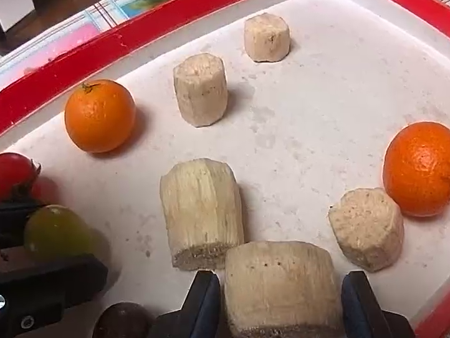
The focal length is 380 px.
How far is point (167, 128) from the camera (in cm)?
17.3
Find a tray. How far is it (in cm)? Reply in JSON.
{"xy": [378, 59], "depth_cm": 20.4}
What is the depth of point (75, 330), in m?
0.118
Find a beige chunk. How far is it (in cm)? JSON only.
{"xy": [368, 225], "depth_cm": 12.0}
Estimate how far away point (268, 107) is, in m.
0.180
